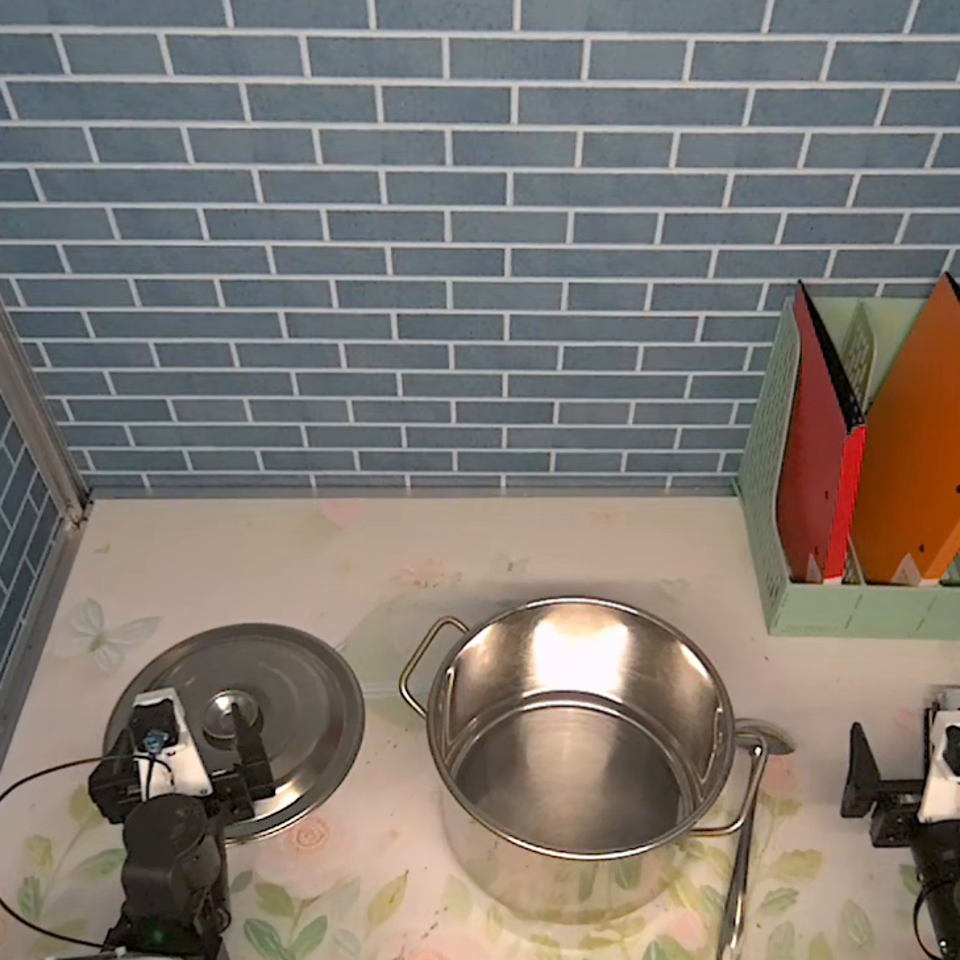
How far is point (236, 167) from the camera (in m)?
0.93
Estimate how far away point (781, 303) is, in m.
1.05
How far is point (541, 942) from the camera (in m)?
0.88
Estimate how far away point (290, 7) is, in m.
0.83
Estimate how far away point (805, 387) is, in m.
1.02
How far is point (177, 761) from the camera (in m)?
0.75
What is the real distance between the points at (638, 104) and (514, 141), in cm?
11.8
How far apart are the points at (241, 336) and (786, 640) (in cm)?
70.0
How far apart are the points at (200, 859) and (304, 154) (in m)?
0.65
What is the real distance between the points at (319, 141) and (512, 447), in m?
0.43
